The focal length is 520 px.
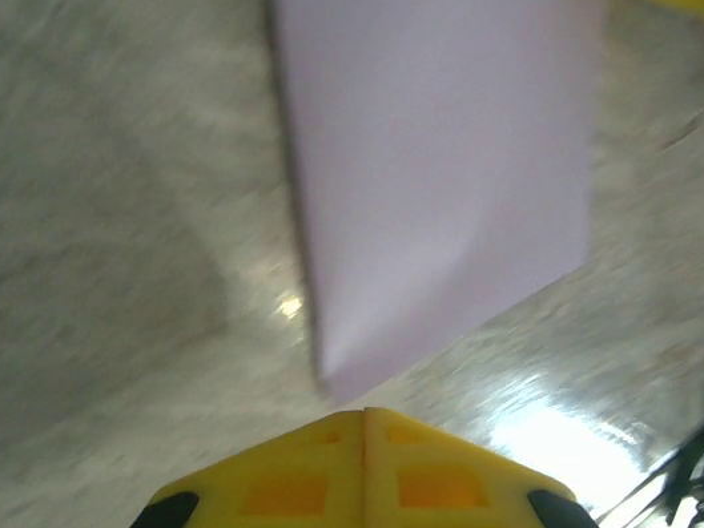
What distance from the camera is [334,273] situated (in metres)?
0.112

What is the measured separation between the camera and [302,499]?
72 millimetres

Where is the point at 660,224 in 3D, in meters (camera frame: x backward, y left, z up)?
(-0.199, -0.119, 0.015)

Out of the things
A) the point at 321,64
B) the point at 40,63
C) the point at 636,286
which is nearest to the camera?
the point at 40,63

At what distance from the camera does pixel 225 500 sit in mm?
63

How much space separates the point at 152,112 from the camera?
0.260 feet

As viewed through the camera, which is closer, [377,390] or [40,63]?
[40,63]

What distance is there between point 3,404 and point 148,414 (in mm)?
24

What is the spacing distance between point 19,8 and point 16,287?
0.039m

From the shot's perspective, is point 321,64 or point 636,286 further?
point 636,286

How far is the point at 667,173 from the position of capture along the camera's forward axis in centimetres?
18.7

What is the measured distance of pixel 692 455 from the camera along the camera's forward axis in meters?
0.339

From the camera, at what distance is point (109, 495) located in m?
0.100

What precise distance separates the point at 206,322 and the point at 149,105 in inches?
1.60

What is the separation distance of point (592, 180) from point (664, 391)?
0.173 metres

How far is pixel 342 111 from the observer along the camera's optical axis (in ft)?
0.324

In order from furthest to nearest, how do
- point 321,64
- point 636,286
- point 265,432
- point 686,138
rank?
point 636,286 > point 686,138 > point 265,432 > point 321,64

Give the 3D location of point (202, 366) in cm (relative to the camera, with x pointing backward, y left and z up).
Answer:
(-10.2, 2.9, -2.0)

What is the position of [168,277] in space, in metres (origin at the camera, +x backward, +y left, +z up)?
(-0.091, 0.032, -0.002)

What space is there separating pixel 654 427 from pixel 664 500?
0.372 feet

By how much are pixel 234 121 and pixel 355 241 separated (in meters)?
0.038

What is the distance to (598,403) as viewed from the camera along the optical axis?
0.738ft

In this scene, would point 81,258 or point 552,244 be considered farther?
point 552,244
